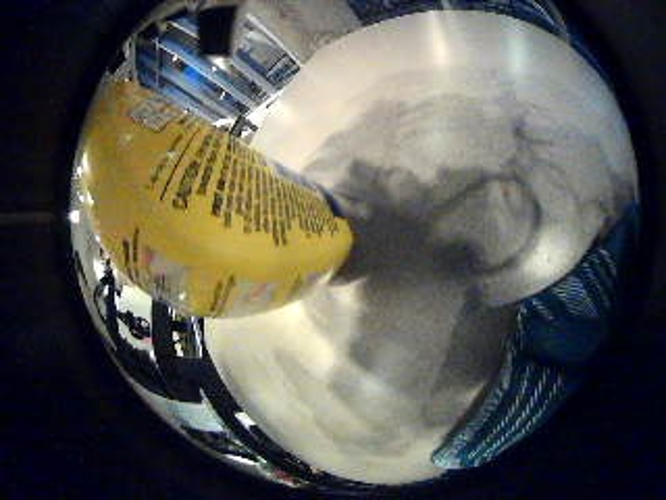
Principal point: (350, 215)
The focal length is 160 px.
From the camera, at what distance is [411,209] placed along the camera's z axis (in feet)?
0.261

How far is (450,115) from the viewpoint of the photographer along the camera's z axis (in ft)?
0.259

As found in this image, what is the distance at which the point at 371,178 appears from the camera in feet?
0.320

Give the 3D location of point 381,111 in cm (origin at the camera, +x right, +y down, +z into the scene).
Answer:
(2.2, -7.7, 11.1)

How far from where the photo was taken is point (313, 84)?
221 mm

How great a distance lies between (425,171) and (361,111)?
0.086 metres

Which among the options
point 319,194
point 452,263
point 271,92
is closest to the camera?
point 452,263

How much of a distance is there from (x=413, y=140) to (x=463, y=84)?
0.067 metres

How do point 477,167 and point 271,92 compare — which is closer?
point 477,167

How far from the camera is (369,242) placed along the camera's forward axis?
87 mm

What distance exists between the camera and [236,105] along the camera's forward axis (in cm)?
262.6

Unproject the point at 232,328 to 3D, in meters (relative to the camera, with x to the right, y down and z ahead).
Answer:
(-0.163, 0.159, 0.138)

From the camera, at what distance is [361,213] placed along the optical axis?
0.094 meters

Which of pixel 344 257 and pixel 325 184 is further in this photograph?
pixel 325 184

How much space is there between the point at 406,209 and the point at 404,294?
0.143 feet

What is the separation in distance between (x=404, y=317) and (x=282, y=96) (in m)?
0.453

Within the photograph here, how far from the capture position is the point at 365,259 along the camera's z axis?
0.085 meters
